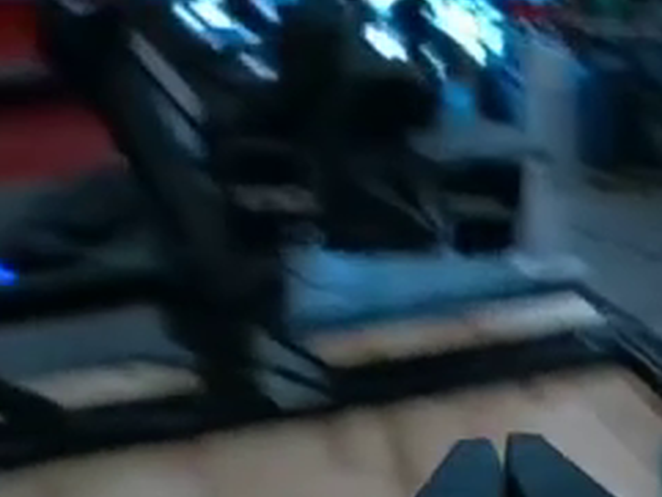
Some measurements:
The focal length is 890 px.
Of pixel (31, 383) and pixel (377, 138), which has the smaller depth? Pixel (377, 138)
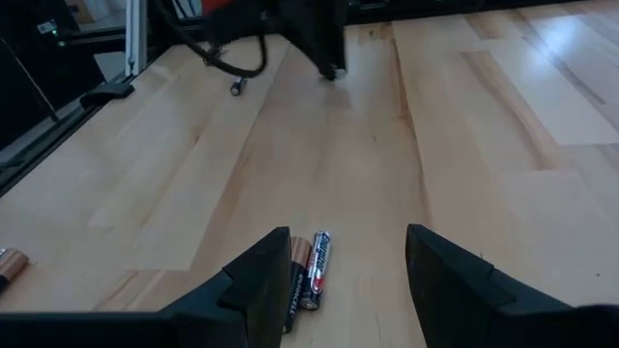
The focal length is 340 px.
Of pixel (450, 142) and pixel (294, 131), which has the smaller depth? Pixel (450, 142)
